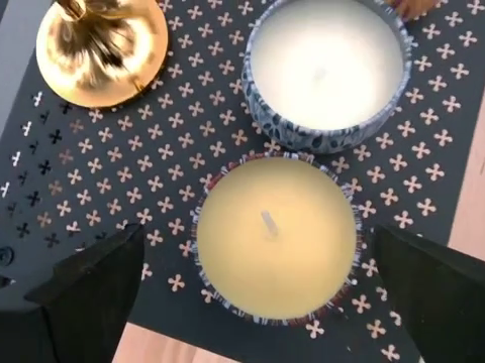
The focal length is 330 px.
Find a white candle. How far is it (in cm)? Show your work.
Location: (326, 61)
Edges: (244, 76), (409, 76)
Size in the image = 409 - 244 = 165 px
Real size: about 5.9 cm
Depth = focal length * real size / size in the image = 330 * 5.9 / 165 = 11.8 cm
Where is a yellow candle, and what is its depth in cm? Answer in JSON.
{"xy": [276, 237], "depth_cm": 11.5}
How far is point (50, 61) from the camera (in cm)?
15.7
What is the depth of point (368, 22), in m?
0.120
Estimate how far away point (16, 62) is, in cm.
127.0
